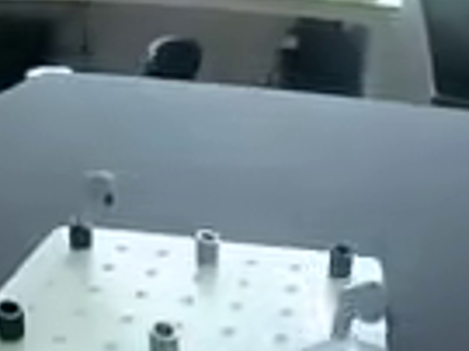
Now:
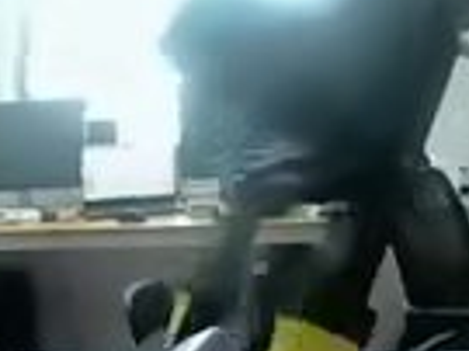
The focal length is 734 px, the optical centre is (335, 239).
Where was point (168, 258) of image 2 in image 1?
[197, 18]
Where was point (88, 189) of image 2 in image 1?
out of view
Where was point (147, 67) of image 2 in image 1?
out of view
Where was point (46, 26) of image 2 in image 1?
out of view
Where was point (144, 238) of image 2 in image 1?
out of view
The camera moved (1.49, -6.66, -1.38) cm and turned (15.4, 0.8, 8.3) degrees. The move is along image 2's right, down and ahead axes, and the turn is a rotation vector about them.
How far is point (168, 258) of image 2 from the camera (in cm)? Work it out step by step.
Match in image 1: (197, 18)
Lens distortion: too large to triangulate
Estimated depth ≈ 231.5 cm
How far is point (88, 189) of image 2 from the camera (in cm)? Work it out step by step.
Match in image 1: out of view, so can't triangulate
Estimated depth ≈ 232.8 cm
